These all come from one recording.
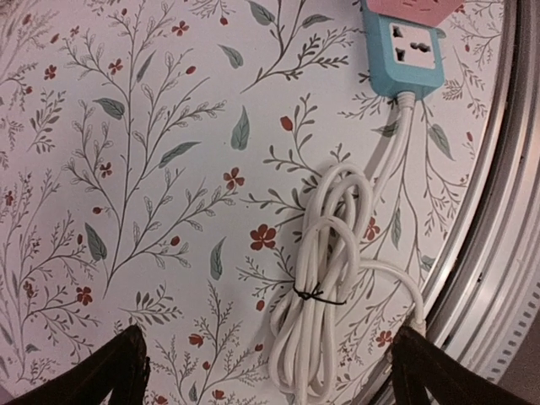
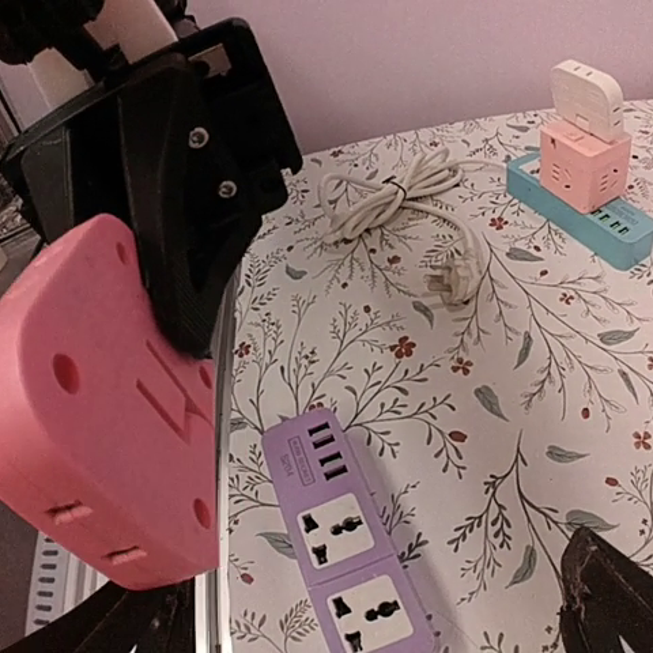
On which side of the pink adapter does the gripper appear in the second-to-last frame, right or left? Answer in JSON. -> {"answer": "left"}
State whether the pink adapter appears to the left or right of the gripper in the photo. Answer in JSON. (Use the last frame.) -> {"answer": "left"}
